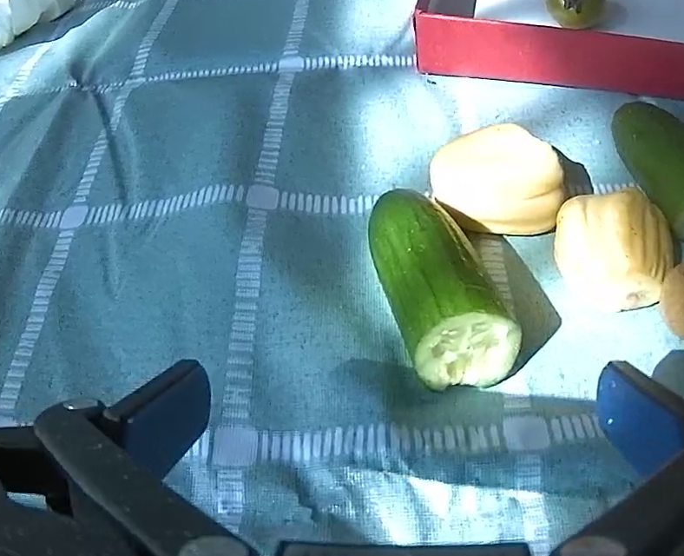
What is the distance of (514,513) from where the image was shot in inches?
6.81

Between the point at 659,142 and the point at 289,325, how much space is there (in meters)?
0.16

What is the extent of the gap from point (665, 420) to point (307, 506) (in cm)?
11.4

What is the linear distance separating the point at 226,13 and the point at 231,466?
29.2 centimetres

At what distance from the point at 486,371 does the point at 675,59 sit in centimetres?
18.1

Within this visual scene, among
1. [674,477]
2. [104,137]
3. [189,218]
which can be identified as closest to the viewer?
[674,477]

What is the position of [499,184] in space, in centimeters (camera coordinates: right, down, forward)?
(5.8, -3.4, 23.1)

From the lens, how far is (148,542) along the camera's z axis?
0.219 ft

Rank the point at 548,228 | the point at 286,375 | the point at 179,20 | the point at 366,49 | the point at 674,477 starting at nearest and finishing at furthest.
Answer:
the point at 674,477, the point at 286,375, the point at 548,228, the point at 366,49, the point at 179,20

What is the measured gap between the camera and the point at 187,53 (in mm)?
348

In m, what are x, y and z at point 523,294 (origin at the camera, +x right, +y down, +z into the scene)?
(0.064, 0.007, 0.223)

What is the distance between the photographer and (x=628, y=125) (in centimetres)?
24.2

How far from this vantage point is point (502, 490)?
178mm

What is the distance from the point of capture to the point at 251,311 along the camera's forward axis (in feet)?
0.74

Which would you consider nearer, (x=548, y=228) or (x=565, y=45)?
(x=548, y=228)

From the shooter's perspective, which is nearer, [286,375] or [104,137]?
[286,375]

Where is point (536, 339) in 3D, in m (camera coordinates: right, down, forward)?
(0.065, 0.021, 0.211)

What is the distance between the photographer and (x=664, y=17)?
32.9 centimetres

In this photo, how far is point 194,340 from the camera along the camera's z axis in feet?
0.73

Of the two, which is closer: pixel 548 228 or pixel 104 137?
pixel 548 228

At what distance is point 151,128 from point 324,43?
4.14 inches

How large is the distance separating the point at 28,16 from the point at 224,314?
1.006ft

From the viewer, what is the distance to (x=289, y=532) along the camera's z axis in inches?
7.00
